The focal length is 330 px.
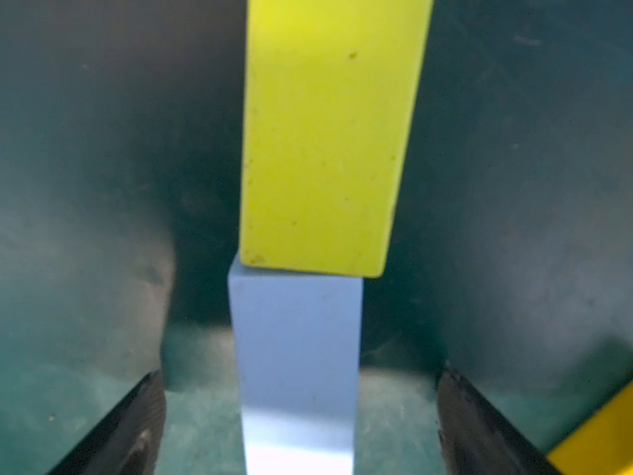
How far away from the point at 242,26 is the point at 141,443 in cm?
9.7

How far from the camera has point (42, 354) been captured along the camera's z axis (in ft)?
0.30

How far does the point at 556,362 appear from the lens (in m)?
0.10

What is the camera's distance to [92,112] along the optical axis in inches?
2.72

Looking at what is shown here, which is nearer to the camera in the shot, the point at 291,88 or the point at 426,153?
the point at 291,88

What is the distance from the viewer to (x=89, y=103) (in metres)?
0.07

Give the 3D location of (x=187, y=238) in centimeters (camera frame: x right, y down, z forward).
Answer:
(-3.3, 0.0, 8.1)

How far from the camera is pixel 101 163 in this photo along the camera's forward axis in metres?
0.07

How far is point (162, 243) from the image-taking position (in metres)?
0.08

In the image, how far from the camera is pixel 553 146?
0.08 meters

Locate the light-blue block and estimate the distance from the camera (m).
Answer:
(297, 379), 0.080 m

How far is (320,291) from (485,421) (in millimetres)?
47

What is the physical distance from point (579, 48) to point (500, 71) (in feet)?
0.05

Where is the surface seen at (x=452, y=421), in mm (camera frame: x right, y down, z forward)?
(36, 45, 95)

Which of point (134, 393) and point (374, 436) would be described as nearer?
point (134, 393)

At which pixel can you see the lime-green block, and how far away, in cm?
(326,107), 5.7 cm

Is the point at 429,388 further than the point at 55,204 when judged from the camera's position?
Yes

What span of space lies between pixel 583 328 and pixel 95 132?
13.2 cm

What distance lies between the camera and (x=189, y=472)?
11.2 cm
